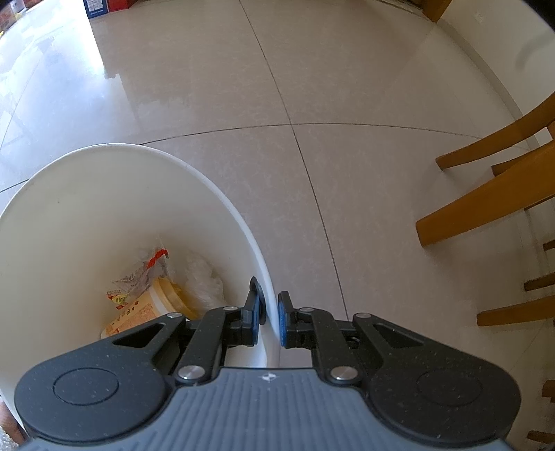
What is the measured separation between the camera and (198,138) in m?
0.456

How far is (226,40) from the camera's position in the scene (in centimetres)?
56.5

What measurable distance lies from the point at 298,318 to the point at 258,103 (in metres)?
0.522

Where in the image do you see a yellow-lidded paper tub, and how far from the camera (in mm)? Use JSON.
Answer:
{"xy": [153, 305], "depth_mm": 254}

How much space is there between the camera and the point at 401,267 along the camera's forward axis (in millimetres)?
459

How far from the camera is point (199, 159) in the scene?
444 millimetres

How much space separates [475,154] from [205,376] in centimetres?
67.4

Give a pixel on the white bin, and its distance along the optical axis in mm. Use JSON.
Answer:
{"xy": [104, 194], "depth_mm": 158}

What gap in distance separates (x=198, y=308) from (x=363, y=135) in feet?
1.642

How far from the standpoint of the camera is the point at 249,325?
0.095m

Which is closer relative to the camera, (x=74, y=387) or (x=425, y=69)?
(x=74, y=387)

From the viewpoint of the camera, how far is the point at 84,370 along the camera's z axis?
0.147ft

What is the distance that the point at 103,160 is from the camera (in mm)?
133

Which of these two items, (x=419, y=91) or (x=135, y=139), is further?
(x=419, y=91)

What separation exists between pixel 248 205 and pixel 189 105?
0.267m

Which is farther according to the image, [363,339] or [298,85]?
[298,85]

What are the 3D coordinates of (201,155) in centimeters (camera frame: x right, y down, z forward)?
(-13.2, -15.5, 44.7)

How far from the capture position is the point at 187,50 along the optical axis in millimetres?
531

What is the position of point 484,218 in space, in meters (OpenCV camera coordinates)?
(0.354, -0.034, 0.326)
